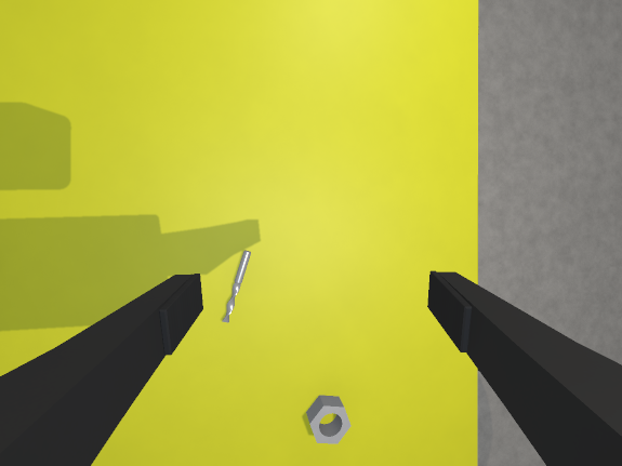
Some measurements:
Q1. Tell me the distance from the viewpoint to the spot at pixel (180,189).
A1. 31.8cm

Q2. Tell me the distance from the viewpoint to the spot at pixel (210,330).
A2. 33.2cm

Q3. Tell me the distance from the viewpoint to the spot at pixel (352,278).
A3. 35.8cm

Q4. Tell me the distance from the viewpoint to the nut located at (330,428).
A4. 35.5cm

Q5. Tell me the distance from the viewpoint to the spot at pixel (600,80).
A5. 154.7cm

